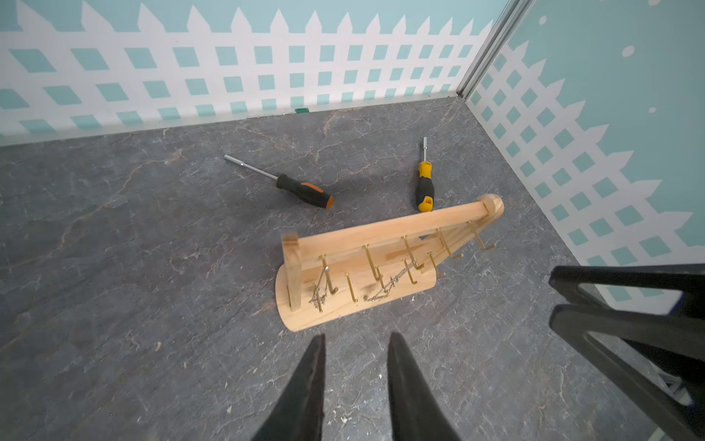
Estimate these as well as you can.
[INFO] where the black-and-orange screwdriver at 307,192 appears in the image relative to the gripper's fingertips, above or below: Above.
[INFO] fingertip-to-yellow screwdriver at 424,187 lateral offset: 13.3 cm right.
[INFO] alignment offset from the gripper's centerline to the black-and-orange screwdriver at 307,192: 7.9 cm left / 6.5 cm down.
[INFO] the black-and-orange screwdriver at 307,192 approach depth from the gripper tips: 31.3 cm.
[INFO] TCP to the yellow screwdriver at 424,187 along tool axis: 38.1 cm.
